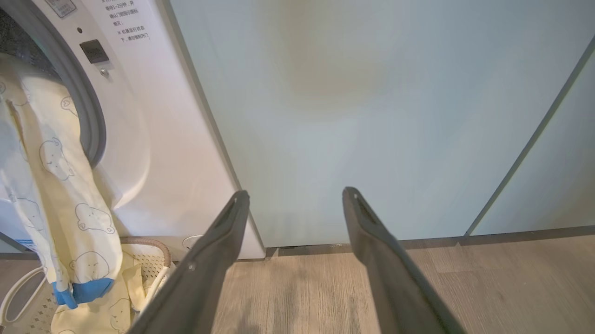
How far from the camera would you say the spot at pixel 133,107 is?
roughly 0.276 m
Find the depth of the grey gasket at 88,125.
roughly 0.292 m
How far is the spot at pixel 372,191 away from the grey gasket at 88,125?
roughly 0.421 m
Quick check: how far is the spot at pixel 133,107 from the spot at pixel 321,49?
roughly 0.240 m
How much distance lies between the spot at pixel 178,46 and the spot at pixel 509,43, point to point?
roughly 0.330 m
